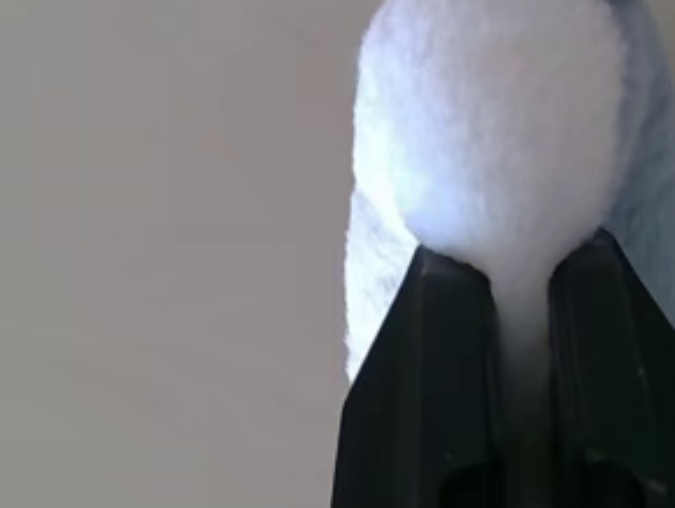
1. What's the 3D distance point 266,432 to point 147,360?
approx. 3.9 centimeters
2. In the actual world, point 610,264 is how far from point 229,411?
approx. 12.6 centimeters
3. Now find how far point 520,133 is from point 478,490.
approx. 4.5 centimeters
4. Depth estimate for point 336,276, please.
approx. 20.9 centimeters
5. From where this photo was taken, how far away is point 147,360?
approx. 22.4 centimeters
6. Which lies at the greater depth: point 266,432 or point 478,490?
point 266,432
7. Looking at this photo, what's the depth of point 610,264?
approx. 9.9 centimeters
